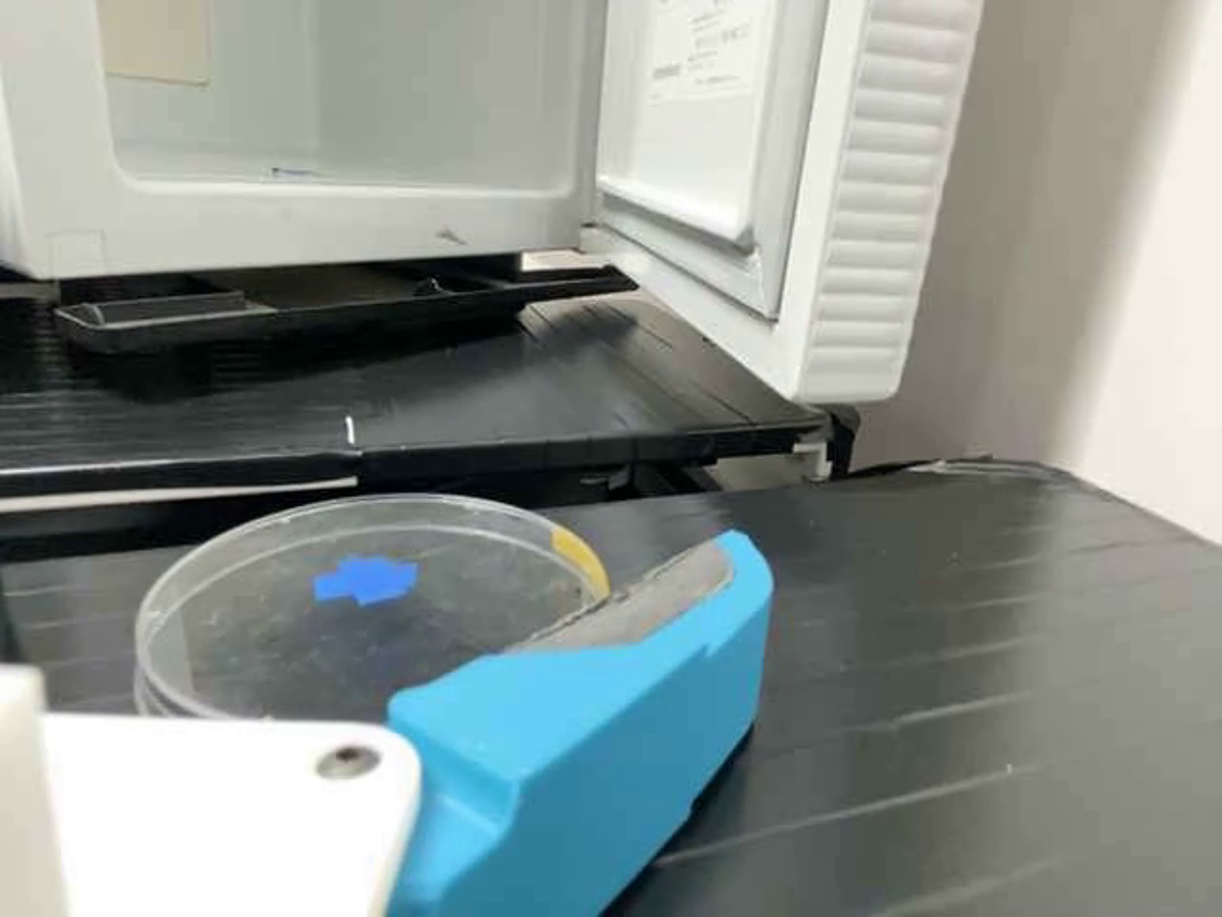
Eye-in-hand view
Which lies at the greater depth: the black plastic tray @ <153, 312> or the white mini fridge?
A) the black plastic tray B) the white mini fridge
A)
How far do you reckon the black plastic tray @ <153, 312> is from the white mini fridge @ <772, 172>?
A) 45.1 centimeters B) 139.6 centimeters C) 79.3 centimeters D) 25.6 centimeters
D)
